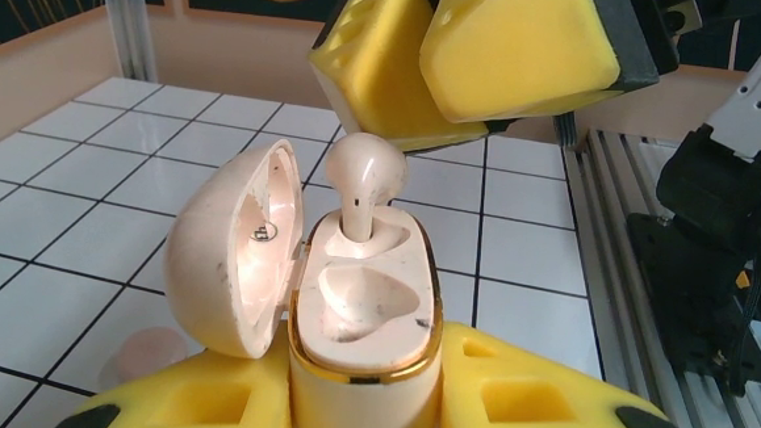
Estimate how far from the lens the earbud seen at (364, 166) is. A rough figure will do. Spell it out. ninety millimetres
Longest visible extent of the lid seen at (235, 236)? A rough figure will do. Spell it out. thirty-three millimetres
